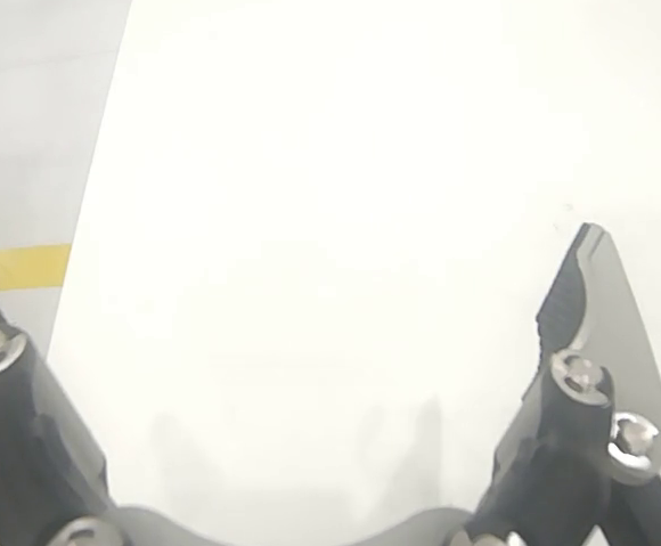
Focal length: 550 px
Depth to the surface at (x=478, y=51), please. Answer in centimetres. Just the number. 37.9
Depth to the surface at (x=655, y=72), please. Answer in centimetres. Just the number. 35.3
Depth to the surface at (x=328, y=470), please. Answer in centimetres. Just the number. 26.6
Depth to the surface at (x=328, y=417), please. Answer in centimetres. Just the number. 27.7
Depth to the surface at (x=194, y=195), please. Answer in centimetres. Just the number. 34.8
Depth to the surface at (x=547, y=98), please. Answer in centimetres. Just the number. 35.3
